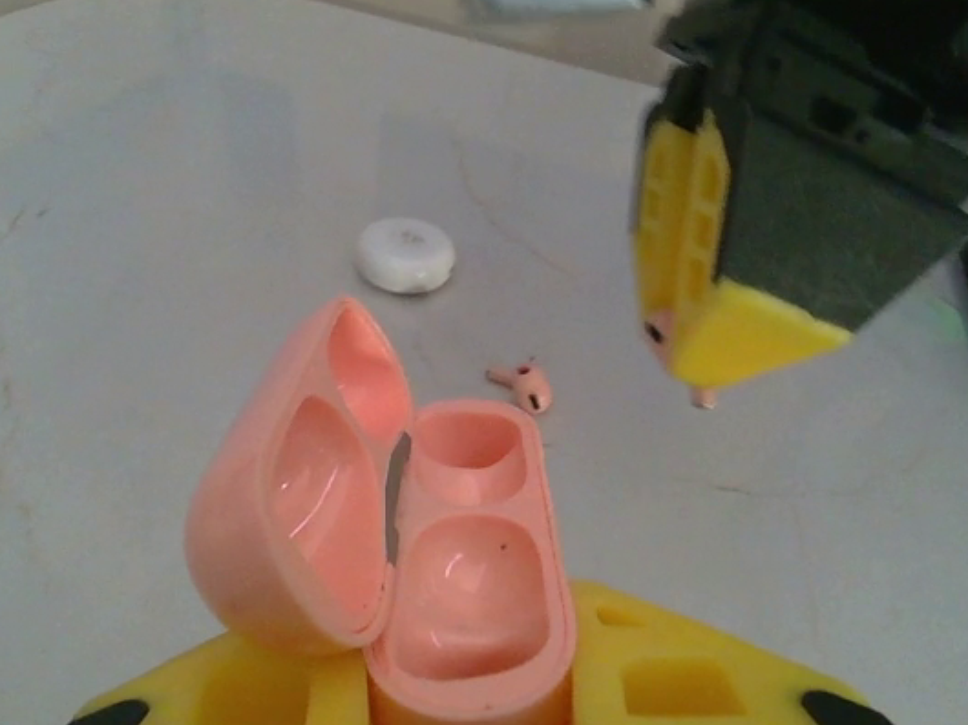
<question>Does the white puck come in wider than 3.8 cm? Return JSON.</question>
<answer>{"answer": true}</answer>
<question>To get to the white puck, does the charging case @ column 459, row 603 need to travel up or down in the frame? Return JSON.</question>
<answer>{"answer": "up"}</answer>
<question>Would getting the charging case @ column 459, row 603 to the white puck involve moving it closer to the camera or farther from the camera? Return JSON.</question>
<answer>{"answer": "farther"}</answer>
